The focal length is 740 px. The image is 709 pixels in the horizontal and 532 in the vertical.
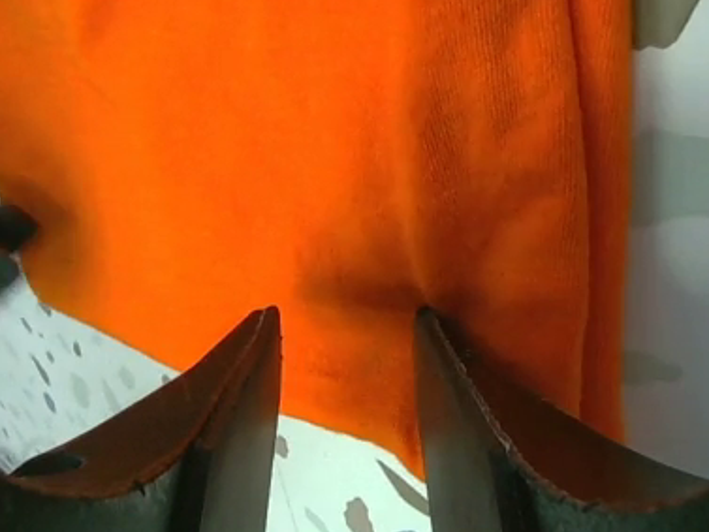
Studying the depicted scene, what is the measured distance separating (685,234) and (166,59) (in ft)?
0.366

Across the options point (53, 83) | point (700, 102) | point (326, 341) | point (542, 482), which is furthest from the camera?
point (53, 83)

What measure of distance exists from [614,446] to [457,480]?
0.072 feet

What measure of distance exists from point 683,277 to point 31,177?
0.615 feet

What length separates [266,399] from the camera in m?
0.123

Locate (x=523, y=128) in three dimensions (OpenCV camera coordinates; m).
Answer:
(0.025, -0.020, 0.108)

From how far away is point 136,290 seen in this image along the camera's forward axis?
0.688 feet

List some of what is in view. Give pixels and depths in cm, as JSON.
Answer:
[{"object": "hem", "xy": [350, 412], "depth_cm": 16.8}]

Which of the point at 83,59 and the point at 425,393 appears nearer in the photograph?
the point at 425,393

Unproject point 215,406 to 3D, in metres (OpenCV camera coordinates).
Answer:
(-0.018, 0.018, 0.094)

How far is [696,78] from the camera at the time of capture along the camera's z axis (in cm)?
9.5

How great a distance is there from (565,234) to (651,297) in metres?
0.017

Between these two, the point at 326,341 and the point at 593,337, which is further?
the point at 326,341

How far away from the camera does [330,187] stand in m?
0.143

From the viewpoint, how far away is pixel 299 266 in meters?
0.159

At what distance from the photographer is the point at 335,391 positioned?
168 mm

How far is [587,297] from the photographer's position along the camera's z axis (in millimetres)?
117

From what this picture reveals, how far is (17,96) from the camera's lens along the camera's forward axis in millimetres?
209
